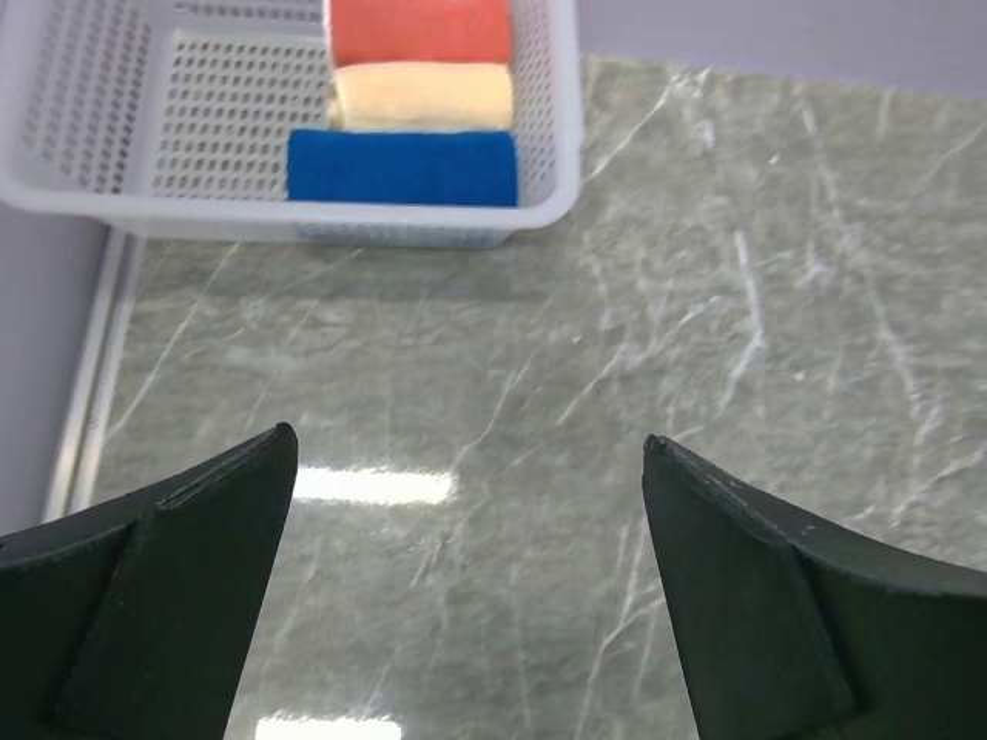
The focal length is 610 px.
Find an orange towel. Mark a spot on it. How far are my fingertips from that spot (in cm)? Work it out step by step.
Where the fingertips would meet: pixel (467, 445), depth ≈ 14.9 cm
Orange towel: pixel (372, 31), depth ≈ 43.6 cm
Ahead = object depth − fingertip depth = 43.6 − 14.9 = 28.7 cm
Right of the fingertips ≈ -8.1 cm
Down from the fingertips ≈ -26.7 cm
Total distance = √(ahead² + right² + down²) = √(28.7² + (-8.1)² + (-26.7)²) = 40.0 cm
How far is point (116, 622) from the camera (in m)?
0.080
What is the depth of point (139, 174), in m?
0.446
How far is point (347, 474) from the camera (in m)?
0.411
